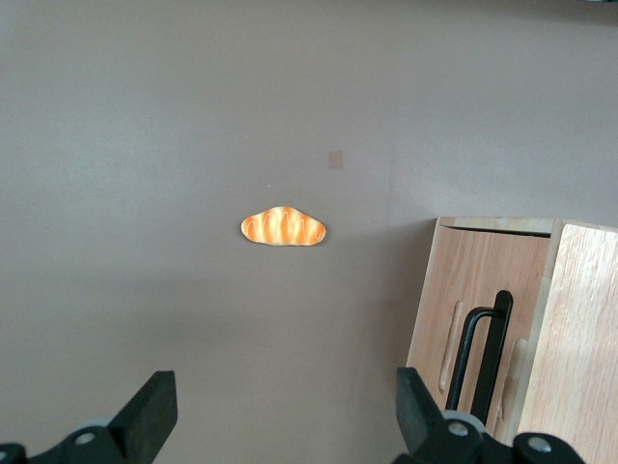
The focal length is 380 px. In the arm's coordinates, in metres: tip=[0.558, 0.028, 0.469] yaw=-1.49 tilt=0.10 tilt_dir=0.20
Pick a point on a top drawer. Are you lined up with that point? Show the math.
Top drawer: pixel (478, 309)
Spot straight below the gripper: (306, 250)
Gap right in the picture ≈ 0.177 m
Gap up in the picture ≈ -0.035 m
Picture right, in the arm's axes = (cos(yaw), sin(yaw)) = (cos(-1.49), sin(-1.49)) = (0.081, -0.997)
Picture up, in the arm's axes = (-sin(yaw), cos(yaw)) = (0.997, 0.081)
Move = gap right × picture right + gap up × picture up = 0.177 × (0.081, -0.997) + (-0.035) × (0.997, 0.081) = (-0.021, -0.179) m
Goal = tip + move = (0.558, 0.028) + (-0.021, -0.179) = (0.537, -0.151) m
Distance to move = √((-0.021)² + (-0.179)²) = 0.180 m
Lined up (within 0.02 m)? 0.180 ≥ 0.02, so no
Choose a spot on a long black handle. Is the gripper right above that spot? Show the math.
Long black handle: pixel (493, 346)
Spot straight below the gripper: (306, 250)
Gap right in the picture ≈ 0.193 m
Gap up in the picture ≈ -0.072 m
Picture right, in the arm's axes = (cos(yaw), sin(yaw)) = (cos(-1.49), sin(-1.49)) = (0.081, -0.997)
Picture up, in the arm's axes = (-sin(yaw), cos(yaw)) = (0.997, 0.081)
Move = gap right × picture right + gap up × picture up = 0.193 × (0.081, -0.997) + (-0.072) × (0.997, 0.081) = (-0.056, -0.198) m
Goal = tip + move = (0.558, 0.028) + (-0.056, -0.198) = (0.502, -0.170) m
Distance to move = √((-0.056)² + (-0.198)²) = 0.206 m
Lined up (within 0.02 m)? 0.206 ≥ 0.02, so no
